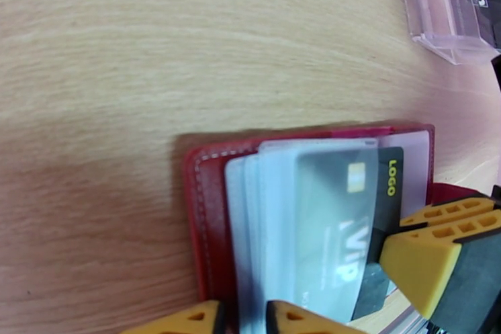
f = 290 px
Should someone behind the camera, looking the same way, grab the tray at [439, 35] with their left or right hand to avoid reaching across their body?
right
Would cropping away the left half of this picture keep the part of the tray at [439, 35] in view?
yes
